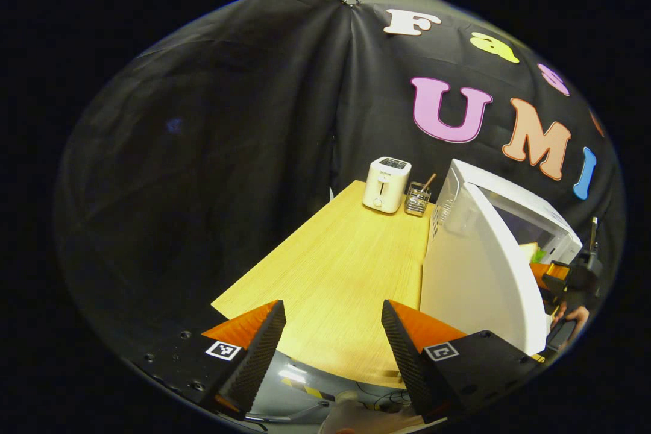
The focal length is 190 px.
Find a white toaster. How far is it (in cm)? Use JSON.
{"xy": [387, 183], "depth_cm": 56.3}
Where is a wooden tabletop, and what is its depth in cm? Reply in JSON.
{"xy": [342, 264], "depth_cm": 40.9}
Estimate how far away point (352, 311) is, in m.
0.310
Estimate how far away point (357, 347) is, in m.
0.246
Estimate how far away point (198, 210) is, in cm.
38.1
